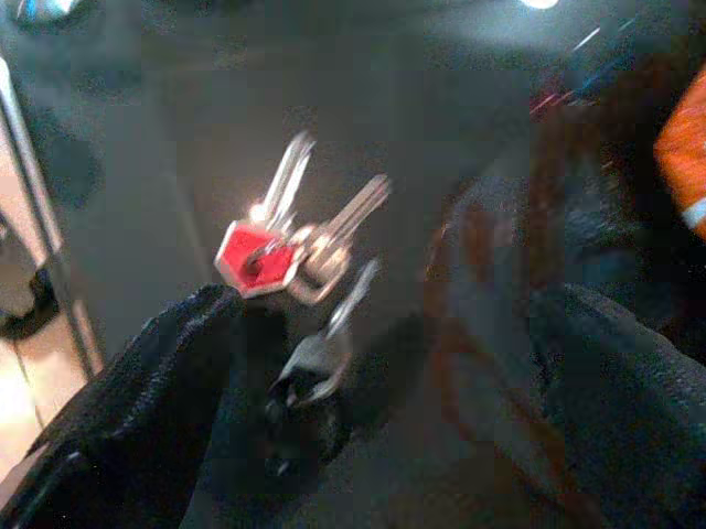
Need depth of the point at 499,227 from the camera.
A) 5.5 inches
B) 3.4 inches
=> A) 5.5 inches
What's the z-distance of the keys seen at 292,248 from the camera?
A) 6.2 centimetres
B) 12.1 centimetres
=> B) 12.1 centimetres
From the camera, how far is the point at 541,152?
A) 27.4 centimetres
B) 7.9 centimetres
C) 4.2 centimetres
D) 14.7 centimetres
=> D) 14.7 centimetres
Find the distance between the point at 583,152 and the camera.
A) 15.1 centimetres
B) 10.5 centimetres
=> A) 15.1 centimetres
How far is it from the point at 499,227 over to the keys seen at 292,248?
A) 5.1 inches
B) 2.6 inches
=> B) 2.6 inches
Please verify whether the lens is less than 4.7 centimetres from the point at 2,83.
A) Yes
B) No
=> B) No
